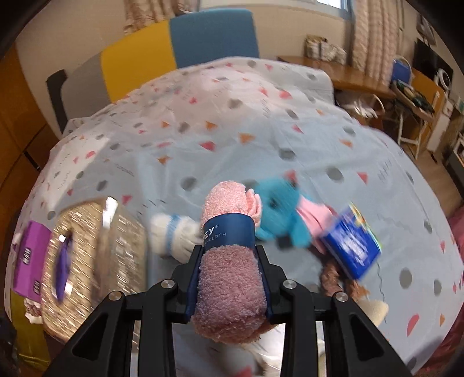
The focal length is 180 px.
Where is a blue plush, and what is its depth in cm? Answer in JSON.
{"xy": [279, 194], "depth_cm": 18.3}
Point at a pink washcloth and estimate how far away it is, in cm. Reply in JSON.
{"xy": [231, 300], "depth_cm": 7.3}
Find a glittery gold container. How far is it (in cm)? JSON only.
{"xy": [108, 251], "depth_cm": 13.7}
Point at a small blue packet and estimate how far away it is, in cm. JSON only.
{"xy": [350, 240], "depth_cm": 15.3}
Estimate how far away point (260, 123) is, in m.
0.31
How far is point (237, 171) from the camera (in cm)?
28.5
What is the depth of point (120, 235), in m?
0.16
